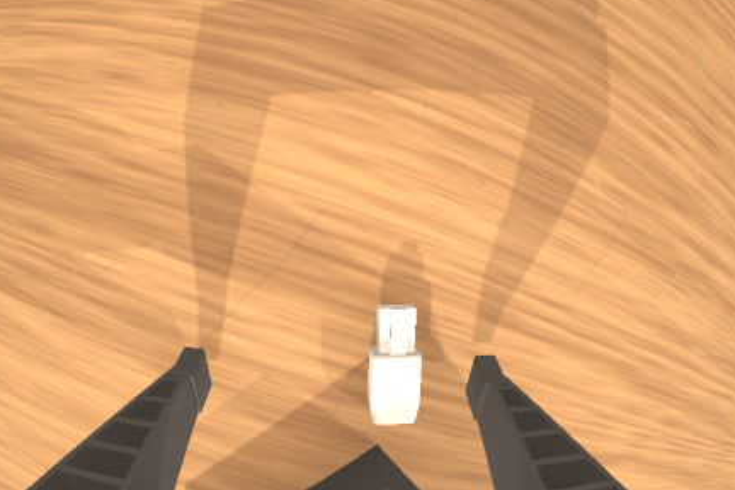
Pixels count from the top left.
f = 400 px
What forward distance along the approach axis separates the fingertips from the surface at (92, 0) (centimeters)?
5.3 centimeters.
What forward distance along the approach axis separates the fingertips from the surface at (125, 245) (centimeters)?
1.9 centimeters.
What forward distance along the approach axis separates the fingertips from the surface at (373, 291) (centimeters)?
1.8 centimeters.
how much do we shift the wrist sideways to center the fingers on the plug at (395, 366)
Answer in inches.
Right by 0.7 inches.
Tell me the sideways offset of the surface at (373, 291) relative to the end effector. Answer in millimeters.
Right by 11 millimeters.
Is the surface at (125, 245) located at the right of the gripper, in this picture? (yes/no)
No.
